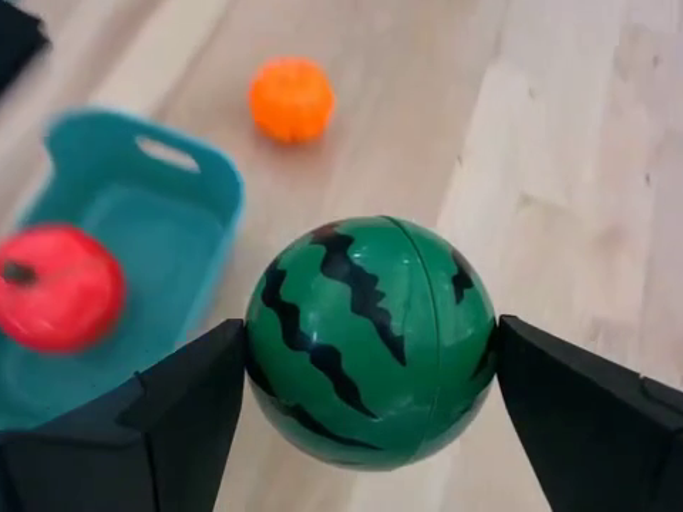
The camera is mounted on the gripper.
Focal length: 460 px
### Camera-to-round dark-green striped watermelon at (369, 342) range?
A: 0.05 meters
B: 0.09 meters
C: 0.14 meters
B

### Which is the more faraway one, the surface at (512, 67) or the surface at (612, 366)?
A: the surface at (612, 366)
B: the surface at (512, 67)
B

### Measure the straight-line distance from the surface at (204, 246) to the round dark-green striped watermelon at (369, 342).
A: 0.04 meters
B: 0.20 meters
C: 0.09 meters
B

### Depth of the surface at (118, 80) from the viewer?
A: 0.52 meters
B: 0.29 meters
B

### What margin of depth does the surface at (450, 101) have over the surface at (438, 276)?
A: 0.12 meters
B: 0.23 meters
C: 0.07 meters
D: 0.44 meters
B

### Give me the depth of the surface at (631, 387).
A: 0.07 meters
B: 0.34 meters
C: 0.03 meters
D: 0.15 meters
A

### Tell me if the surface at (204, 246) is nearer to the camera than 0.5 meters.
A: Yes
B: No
A

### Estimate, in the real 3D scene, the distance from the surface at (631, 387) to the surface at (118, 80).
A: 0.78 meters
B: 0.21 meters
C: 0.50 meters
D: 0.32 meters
D

